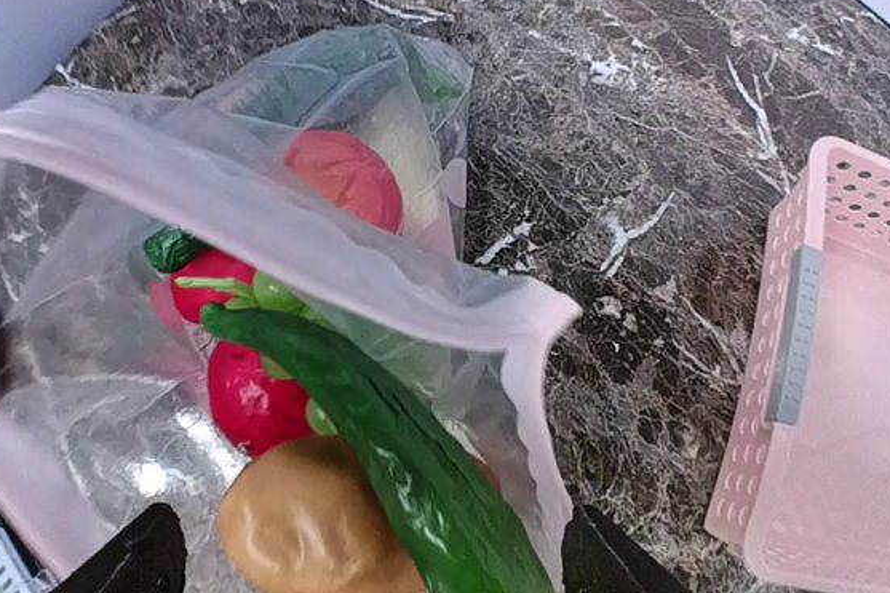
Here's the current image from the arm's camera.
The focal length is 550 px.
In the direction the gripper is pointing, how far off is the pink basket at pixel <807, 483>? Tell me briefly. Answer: 0.087 metres along the approach axis.
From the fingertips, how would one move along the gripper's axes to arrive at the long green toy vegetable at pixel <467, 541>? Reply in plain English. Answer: 0.021 metres right, 0.019 metres down and 0.012 metres forward from the fingertips.
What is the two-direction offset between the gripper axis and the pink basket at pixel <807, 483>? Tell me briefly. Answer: You'd move 0.247 metres right and 0.123 metres down.
